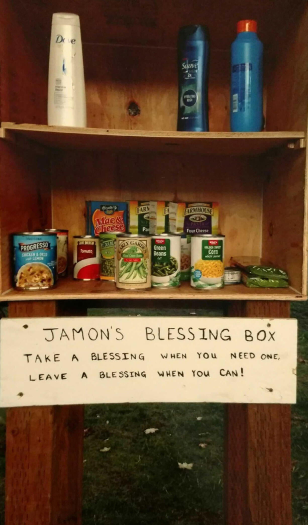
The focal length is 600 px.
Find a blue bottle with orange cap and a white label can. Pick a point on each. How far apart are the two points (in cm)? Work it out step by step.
Blue bottle with orange cap: at (246, 78), depth ≈ 121.3 cm
White label can: at (166, 260), depth ≈ 122.6 cm
Offset in the image plane ≈ 40.0 cm
Depth offset = 122.6 − 121.3 = 1.3 cm
Straight-line distance = √(offset in the image plane² + depth offset²) = √(40.0² + 1.3²) = 40.0 cm
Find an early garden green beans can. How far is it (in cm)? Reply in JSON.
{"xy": [133, 261], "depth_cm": 119.5}
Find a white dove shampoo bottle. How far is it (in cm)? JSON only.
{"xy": [66, 73], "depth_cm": 119.1}
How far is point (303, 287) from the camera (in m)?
1.182
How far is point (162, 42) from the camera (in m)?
1.363
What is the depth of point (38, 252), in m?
1.188
